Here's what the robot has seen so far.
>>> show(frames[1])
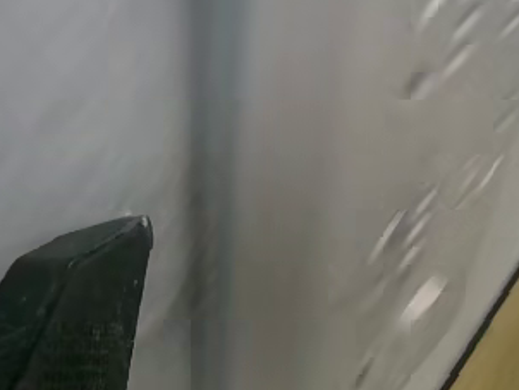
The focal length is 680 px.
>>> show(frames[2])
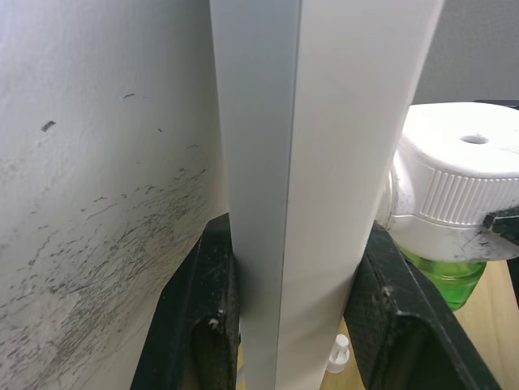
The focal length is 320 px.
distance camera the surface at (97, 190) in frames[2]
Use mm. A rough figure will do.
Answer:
About 71mm.
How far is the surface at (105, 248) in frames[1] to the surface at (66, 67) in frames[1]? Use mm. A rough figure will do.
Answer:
About 23mm apart.
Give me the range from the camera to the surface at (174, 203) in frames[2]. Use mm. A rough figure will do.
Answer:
It's 96mm away.
